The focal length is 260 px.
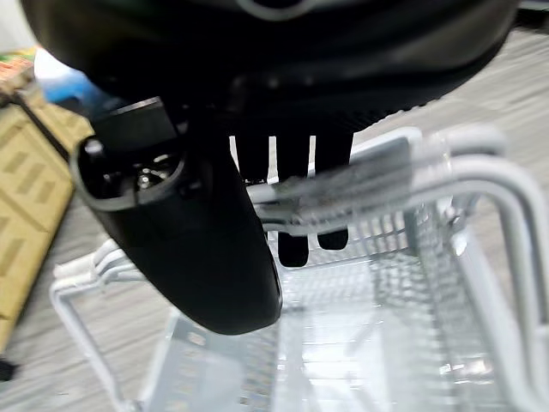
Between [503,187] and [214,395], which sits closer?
[503,187]

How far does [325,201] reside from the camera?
0.09m

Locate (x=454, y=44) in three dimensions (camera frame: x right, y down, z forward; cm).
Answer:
(3.4, -3.2, 4.9)

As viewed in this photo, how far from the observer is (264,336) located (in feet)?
1.29

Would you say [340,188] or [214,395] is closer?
[340,188]

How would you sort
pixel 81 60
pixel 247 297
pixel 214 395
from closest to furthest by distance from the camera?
pixel 81 60
pixel 247 297
pixel 214 395

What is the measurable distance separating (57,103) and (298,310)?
41.6 centimetres

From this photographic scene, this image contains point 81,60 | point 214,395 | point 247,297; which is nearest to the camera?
point 81,60

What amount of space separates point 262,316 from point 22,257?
4.503 ft

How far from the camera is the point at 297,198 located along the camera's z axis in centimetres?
9.3

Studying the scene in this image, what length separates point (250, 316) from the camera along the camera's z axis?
83mm

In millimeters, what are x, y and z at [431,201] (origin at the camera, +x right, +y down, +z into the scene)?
(55, -5, 92)

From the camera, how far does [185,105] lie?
0.180 ft

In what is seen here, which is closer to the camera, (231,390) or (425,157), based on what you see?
(425,157)

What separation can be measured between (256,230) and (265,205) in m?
0.03

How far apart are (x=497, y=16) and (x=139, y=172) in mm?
75

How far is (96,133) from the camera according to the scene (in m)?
0.05

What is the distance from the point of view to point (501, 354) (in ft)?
0.45

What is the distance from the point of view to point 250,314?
8.2 centimetres

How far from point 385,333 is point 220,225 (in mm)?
384

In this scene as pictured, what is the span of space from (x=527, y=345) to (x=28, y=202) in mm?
1608

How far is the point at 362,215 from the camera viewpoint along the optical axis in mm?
92

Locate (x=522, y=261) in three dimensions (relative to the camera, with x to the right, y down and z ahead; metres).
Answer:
(0.091, 0.017, 0.094)
